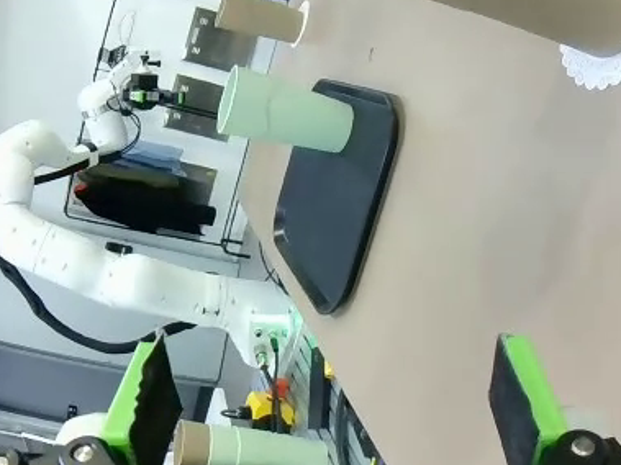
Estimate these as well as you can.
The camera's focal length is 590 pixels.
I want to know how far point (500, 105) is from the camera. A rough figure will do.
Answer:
It's 45cm away.
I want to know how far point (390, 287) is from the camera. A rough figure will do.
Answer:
It's 57cm away.
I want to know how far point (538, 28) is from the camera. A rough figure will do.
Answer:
It's 32cm away.
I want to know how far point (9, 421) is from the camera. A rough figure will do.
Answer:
It's 360cm away.
